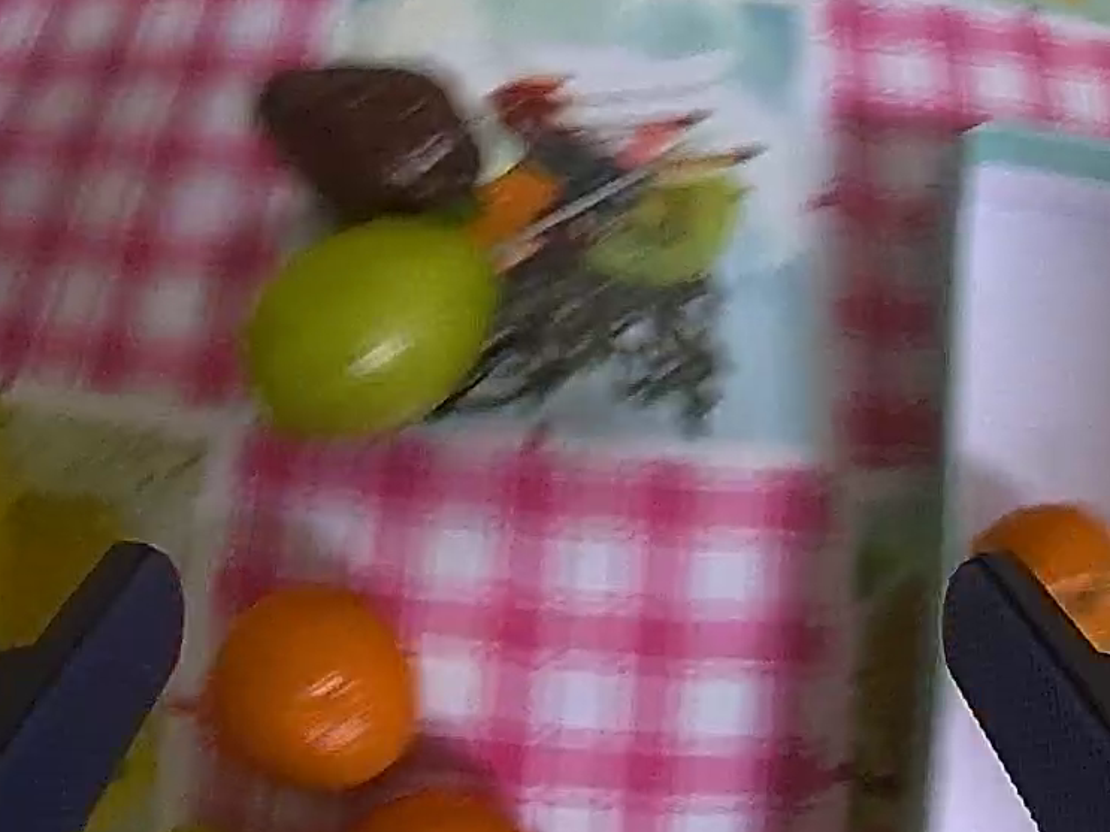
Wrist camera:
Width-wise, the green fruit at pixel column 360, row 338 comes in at 2 inches.
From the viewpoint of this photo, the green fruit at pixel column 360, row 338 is 6 inches away.
